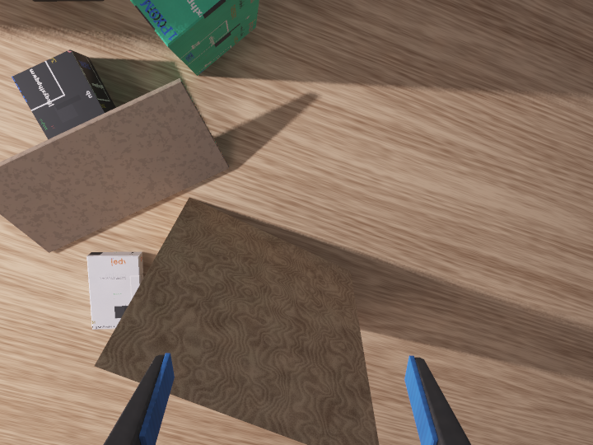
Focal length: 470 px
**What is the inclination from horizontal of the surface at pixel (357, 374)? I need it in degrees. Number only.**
74

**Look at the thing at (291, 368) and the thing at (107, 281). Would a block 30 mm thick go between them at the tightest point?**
no

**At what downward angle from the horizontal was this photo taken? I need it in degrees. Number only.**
76

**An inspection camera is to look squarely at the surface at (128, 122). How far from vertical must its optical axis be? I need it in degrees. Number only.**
37

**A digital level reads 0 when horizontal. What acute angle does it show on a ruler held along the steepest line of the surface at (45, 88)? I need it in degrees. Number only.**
0

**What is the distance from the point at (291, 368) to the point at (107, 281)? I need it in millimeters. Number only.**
191

